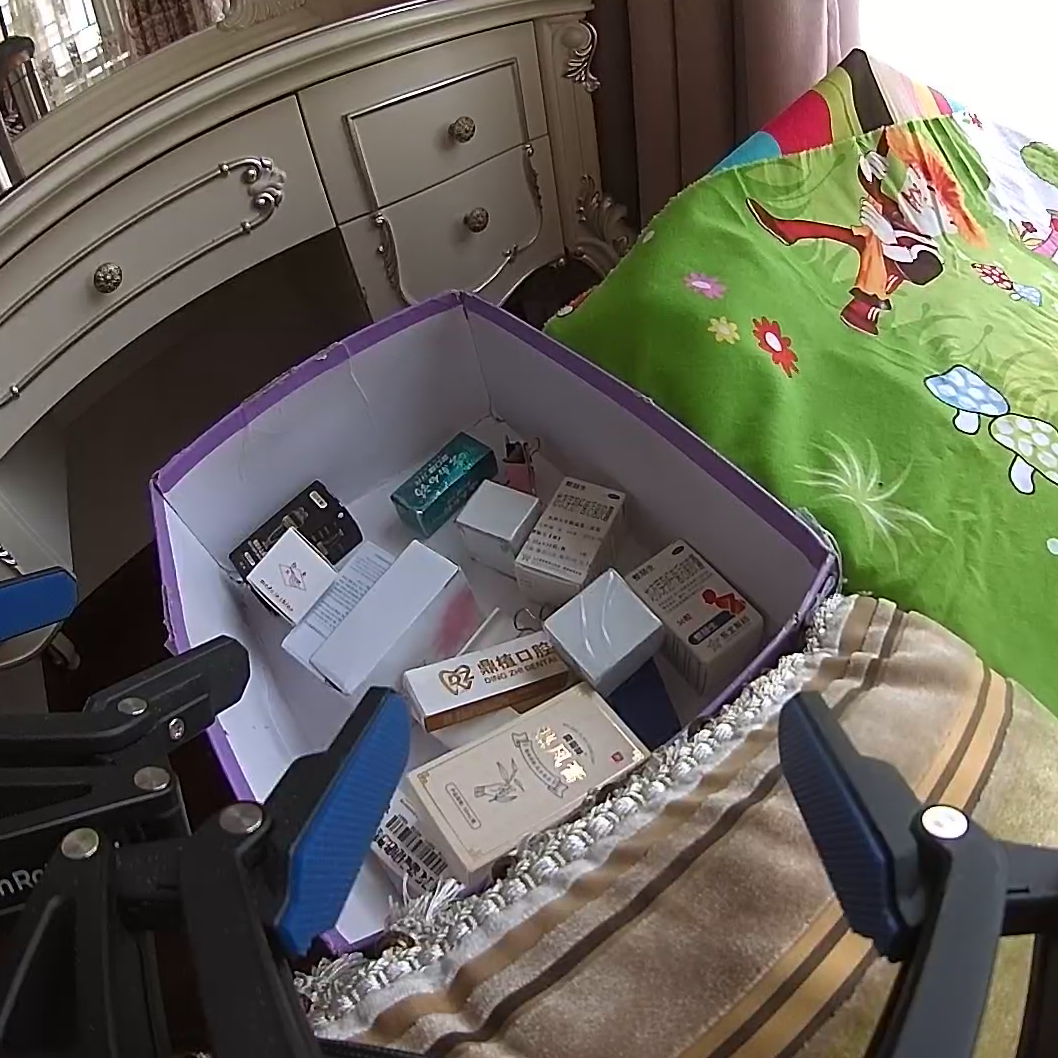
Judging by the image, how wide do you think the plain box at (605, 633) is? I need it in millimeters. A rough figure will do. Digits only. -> 46
